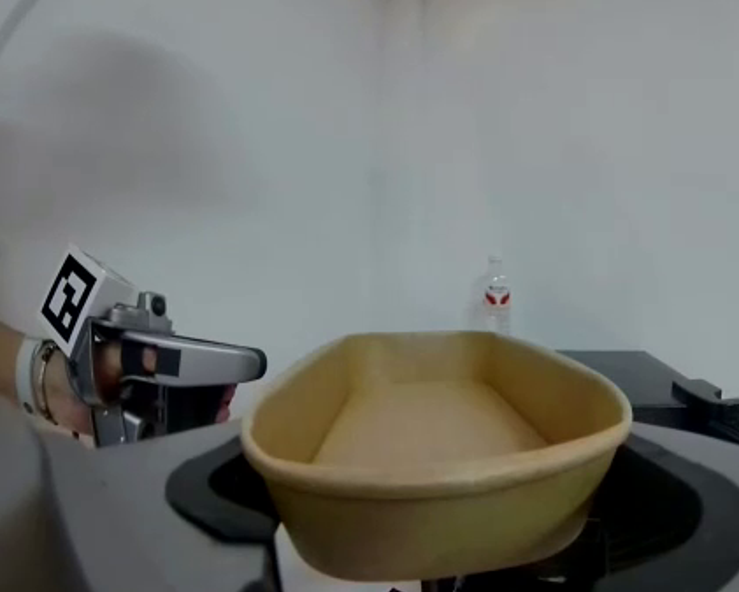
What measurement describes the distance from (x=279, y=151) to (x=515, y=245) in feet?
1.933

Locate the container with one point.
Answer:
(437, 443)

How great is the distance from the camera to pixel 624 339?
1.282 ft

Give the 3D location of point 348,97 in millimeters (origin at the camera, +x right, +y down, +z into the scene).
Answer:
(-94, -592, 713)

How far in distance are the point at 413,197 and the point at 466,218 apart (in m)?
0.177

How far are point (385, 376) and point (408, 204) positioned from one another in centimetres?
67.0

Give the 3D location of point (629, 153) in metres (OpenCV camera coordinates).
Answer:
(0.559, -0.339, 0.367)

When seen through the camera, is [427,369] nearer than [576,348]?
Yes

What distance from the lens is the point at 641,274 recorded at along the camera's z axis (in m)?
0.366

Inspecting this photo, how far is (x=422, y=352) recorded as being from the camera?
0.507ft

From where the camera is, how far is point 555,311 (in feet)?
1.631

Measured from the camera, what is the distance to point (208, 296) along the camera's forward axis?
1.553ft

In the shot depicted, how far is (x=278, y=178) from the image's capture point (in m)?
0.574

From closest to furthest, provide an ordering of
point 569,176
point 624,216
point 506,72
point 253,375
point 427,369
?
point 427,369
point 253,375
point 624,216
point 569,176
point 506,72

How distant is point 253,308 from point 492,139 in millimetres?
702

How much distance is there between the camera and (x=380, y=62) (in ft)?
2.645

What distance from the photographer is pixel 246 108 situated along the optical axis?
505 mm

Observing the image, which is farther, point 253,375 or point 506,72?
point 506,72
